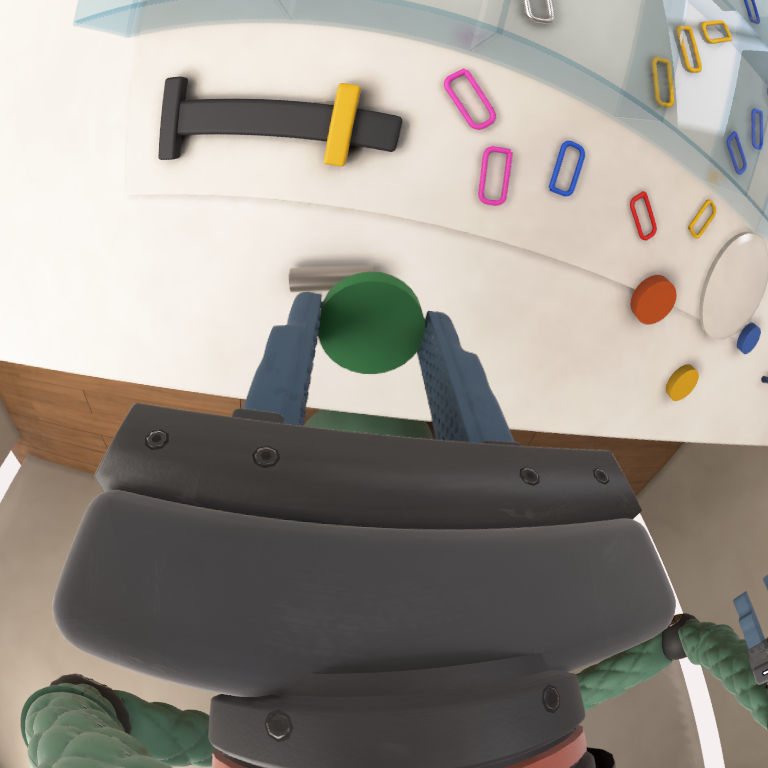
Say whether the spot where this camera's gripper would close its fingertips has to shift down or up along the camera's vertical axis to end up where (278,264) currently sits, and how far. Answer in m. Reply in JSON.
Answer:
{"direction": "up", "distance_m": 0.051}

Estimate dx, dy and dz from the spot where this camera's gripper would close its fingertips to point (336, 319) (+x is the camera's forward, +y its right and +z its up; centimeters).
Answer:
(-0.9, -1.4, 0.0)

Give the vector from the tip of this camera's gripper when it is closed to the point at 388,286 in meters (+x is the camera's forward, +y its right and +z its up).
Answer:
(-0.017, 0.007, 0.011)

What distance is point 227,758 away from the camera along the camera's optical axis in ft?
0.089

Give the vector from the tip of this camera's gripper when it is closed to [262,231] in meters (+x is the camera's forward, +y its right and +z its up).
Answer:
(0.054, -0.071, 0.069)

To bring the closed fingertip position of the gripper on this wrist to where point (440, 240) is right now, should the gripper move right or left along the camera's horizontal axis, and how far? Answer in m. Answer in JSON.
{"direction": "right", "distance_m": 0.041}

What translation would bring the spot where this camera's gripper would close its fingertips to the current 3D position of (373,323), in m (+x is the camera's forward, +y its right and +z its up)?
(-0.007, 0.001, -0.002)

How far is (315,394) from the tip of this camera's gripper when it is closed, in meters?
0.152

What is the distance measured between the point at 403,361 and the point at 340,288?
42 millimetres

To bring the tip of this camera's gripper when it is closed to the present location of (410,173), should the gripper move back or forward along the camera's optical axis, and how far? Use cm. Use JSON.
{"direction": "forward", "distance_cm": 3.5}

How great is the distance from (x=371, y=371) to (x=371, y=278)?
1.67 inches

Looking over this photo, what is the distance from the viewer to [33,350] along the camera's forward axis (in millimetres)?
236

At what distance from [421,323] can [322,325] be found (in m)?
0.040

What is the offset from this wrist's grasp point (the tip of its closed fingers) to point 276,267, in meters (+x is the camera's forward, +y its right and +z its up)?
(0.070, -0.065, 0.050)

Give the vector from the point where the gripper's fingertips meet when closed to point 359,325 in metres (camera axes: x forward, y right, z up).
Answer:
(-0.007, -0.005, -0.003)

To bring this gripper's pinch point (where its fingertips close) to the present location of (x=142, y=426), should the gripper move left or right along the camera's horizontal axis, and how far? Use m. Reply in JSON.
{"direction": "left", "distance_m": 0.039}

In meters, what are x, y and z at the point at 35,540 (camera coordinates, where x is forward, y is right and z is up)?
(1.107, -1.777, -0.798)

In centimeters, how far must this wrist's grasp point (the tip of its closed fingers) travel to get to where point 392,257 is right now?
9.1

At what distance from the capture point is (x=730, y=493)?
4.079ft

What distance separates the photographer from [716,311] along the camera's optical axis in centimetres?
23.9
